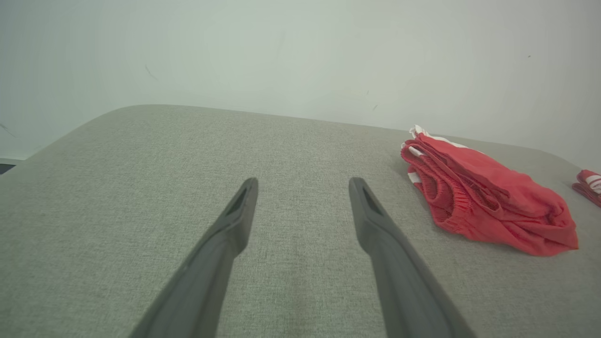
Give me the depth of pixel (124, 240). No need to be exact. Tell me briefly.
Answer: Somewhere near 19 cm.
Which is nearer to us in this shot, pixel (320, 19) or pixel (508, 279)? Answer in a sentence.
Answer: That would be pixel (508, 279).
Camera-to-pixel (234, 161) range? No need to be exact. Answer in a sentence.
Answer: The depth is 29 cm.
